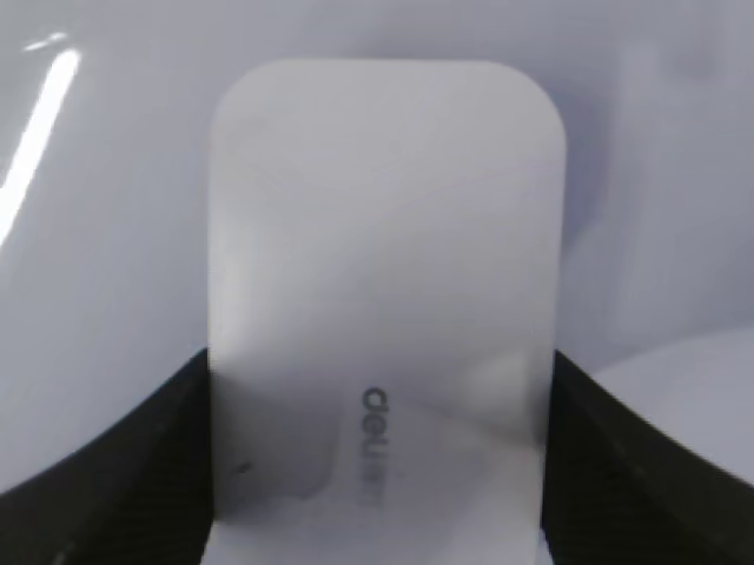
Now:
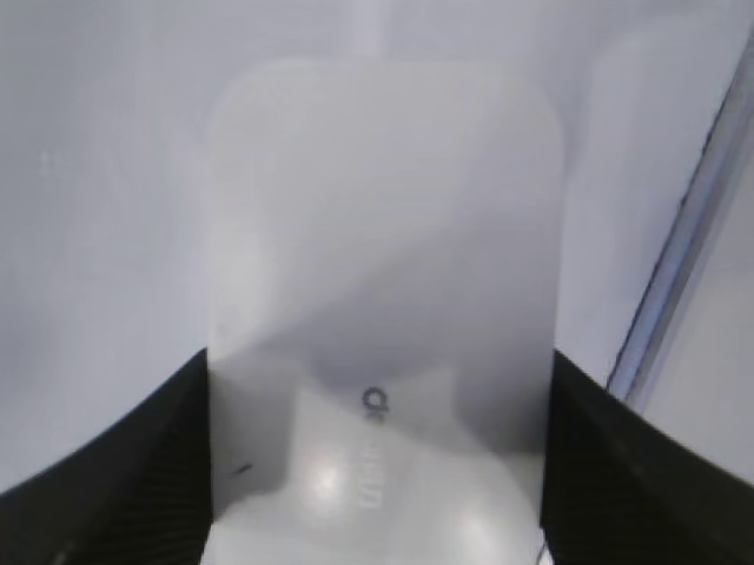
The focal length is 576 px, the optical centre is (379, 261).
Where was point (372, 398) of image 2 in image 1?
moved
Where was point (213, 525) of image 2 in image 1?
moved
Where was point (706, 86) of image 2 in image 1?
out of view
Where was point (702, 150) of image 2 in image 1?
out of view
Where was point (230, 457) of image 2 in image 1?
moved
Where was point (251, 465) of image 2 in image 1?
moved
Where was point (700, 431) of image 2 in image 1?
out of view
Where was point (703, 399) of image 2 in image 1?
out of view
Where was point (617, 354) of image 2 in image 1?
out of view
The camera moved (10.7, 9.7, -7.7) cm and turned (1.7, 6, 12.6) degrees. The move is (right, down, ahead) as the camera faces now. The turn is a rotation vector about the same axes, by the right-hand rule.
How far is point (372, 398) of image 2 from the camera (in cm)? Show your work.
Match in image 1: it moved, so can't triangulate
Depth by eye ≈ 10.0 cm
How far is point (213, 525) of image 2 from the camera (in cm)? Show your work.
Match in image 1: it moved, so can't triangulate
Depth by eye ≈ 10.4 cm
